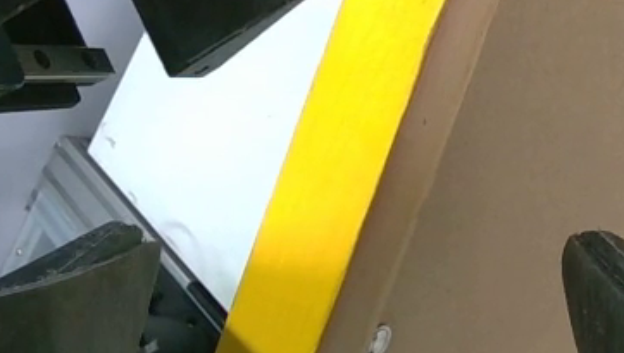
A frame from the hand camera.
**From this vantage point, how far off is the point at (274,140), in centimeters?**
Maybe 59.6 cm.

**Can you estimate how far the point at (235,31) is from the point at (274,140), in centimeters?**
About 37.1 cm apart.

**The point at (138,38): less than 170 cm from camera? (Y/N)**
Y

